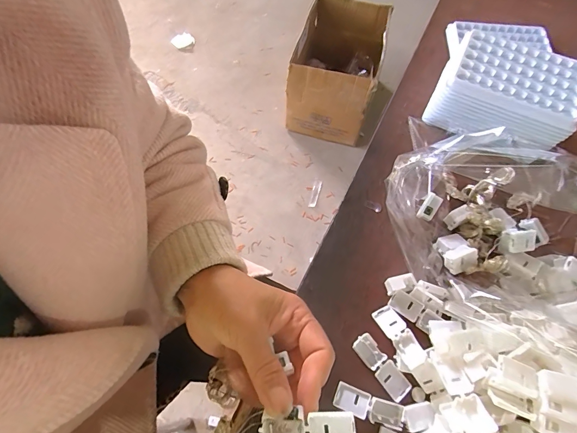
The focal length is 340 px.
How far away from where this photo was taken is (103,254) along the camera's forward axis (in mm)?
225

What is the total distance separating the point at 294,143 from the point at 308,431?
111.3cm

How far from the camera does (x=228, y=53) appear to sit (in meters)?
1.470

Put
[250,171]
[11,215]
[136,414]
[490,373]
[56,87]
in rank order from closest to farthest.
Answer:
[11,215] < [56,87] < [490,373] < [136,414] < [250,171]

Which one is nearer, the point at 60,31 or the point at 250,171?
the point at 60,31

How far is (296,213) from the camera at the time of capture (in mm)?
1148

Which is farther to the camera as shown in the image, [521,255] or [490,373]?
[521,255]

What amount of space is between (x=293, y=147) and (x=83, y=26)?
1073 millimetres

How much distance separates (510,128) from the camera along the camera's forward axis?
0.353m

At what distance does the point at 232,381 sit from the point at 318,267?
0.446 feet

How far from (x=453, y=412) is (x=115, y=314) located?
10.51 inches

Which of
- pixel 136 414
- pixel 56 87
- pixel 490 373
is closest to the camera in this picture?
pixel 56 87

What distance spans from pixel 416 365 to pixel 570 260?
179 millimetres

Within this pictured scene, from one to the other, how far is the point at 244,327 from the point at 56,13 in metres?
0.219

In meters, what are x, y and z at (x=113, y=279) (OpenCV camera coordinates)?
(-0.124, 0.044, 0.240)

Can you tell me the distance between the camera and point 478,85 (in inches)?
13.69

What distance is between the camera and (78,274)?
0.211m

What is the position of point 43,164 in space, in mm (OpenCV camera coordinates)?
(-136, -29, 183)

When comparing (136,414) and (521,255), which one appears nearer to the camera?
(521,255)

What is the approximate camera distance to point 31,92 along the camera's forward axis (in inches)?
7.40

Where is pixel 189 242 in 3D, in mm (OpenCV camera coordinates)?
(-82, 21, 282)

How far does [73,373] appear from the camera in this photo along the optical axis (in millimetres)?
193

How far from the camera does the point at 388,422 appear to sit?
0.950ft
